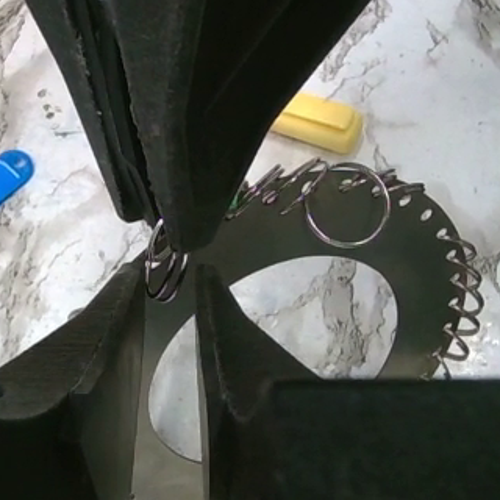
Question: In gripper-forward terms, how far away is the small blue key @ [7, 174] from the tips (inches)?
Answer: 5.4

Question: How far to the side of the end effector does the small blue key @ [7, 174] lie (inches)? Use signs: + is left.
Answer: 3.7

